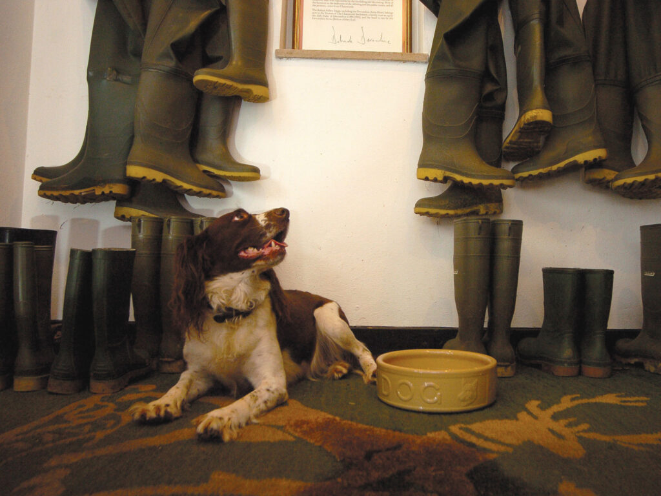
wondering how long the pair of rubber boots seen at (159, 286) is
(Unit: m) 0.36 m
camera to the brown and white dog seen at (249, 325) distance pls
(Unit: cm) 102 cm
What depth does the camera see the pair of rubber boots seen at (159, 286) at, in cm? 122 cm
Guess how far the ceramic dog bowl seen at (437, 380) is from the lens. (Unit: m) 0.89 m
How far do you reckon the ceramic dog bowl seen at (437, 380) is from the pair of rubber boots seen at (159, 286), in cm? 70 cm
